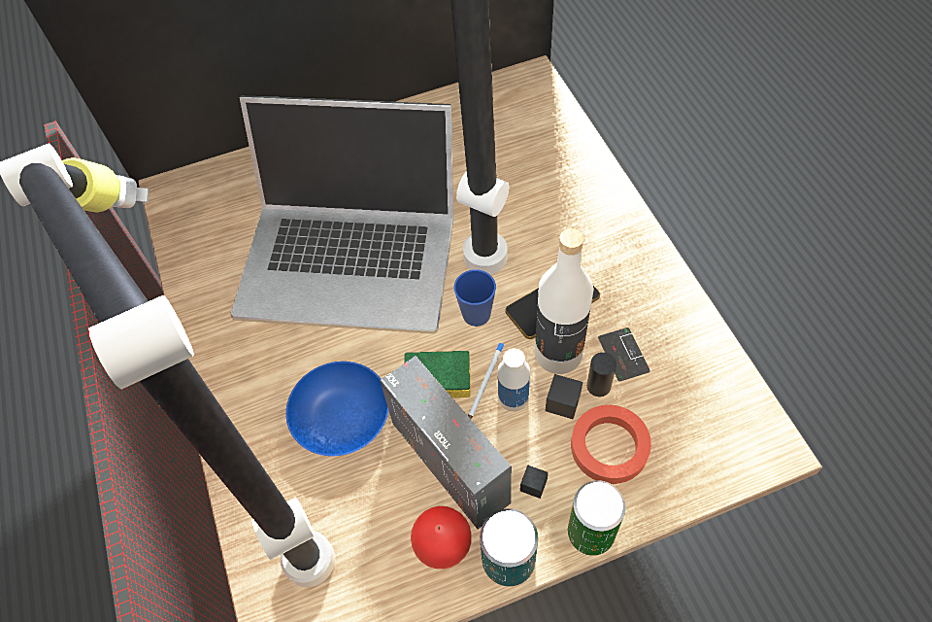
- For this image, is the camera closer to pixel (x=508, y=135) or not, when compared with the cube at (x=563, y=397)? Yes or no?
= No
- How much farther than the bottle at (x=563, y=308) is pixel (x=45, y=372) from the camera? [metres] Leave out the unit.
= 1.12
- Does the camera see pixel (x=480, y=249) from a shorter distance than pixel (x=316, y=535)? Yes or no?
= No
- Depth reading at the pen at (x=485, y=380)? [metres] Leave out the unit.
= 1.24
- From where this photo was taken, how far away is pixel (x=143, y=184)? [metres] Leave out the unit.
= 1.50
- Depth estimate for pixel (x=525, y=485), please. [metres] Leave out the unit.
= 1.12
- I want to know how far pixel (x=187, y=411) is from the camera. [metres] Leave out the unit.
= 0.68
